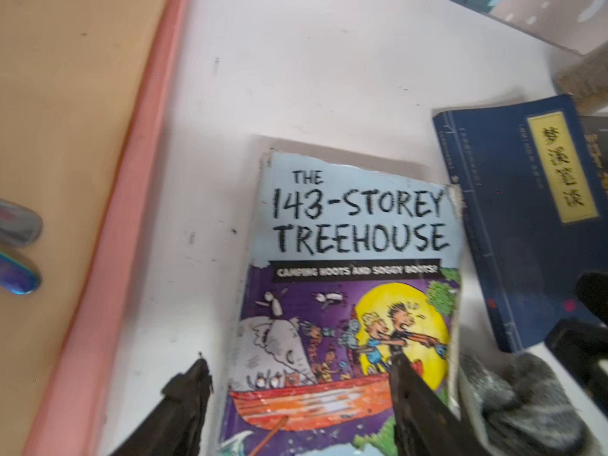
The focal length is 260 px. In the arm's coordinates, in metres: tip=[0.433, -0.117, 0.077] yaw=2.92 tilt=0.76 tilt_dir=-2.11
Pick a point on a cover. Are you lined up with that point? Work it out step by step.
Cover: at (352, 288)
Going straight down, the gripper lands at: (273, 346)
Error right in the image ≈ 0.046 m
Error up in the image ≈ 0.028 m
Image right, in the arm's axes = (cos(yaw), sin(yaw)) = (cos(2.92), sin(2.92)) = (-0.976, 0.220)
Image up, in the arm's axes = (-sin(yaw), cos(yaw)) = (-0.220, -0.976)
Move = error right · image right + error up · image up = 0.046 · (-0.976, 0.220) + 0.028 · (-0.220, -0.976) = (-0.051, -0.017) m
Goal = tip + move = (0.433, -0.117) + (-0.051, -0.017) = (0.382, -0.134) m
Length of the move = √((-0.051)² + (-0.017)²) = 0.054 m
Lined up (within 0.02 m)? 0.054 ≥ 0.02, so no
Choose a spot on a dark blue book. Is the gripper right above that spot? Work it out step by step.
Dark blue book: at (542, 230)
Going straight down, the gripper lands at: (273, 346)
Error right in the image ≈ 0.230 m
Error up in the image ≈ 0.071 m
Image right, in the arm's axes = (cos(yaw), sin(yaw)) = (cos(2.92), sin(2.92)) = (-0.976, 0.220)
Image up, in the arm's axes = (-sin(yaw), cos(yaw)) = (-0.220, -0.976)
Move = error right · image right + error up · image up = 0.230 · (-0.976, 0.220) + 0.071 · (-0.220, -0.976) = (-0.240, -0.019) m
Goal = tip + move = (0.433, -0.117) + (-0.240, -0.019) = (0.193, -0.136) m
Length of the move = √((-0.240)² + (-0.019)²) = 0.241 m
Lined up (within 0.02 m)? 0.241 ≥ 0.02, so no
